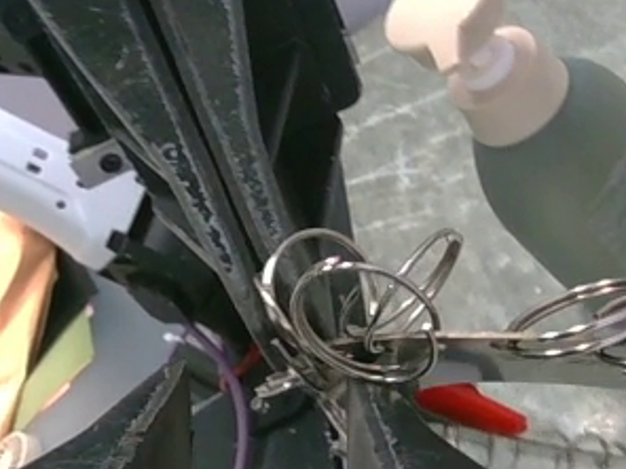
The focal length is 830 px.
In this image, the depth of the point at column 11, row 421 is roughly 31.8 in.
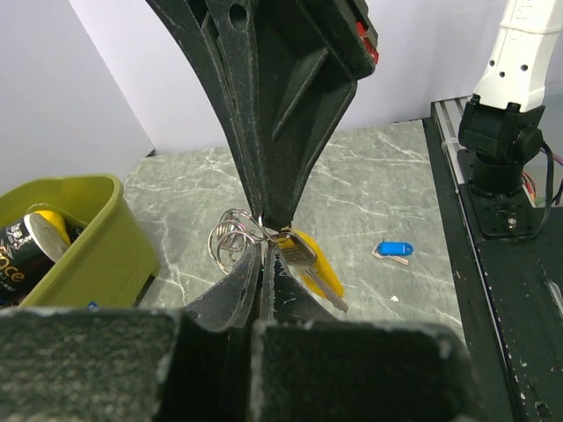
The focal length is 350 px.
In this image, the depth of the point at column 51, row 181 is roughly 22.5 in.
